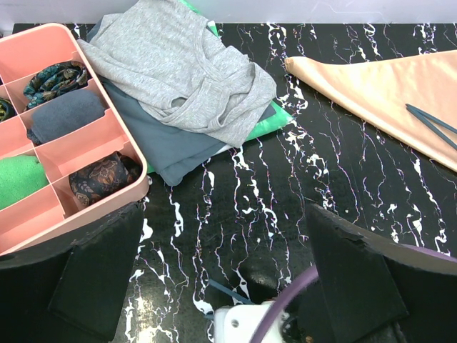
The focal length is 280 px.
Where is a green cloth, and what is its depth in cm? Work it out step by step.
Pixel: (23, 176)
Edges: (6, 158), (25, 197)
Size in pixels = √((25 - 6)² + (197 - 158)²) = 43 px
Physical size ≈ 5.5 cm
Distance = focal length · physical size / size in pixels = 280 · 5.5 / 43 = 35.8 cm
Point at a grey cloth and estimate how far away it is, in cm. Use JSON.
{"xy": [197, 85], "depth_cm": 44.4}
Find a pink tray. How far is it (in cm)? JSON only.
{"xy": [51, 212], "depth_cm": 40.1}
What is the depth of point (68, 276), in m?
0.077
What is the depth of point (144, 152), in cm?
41.2
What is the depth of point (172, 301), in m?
0.382
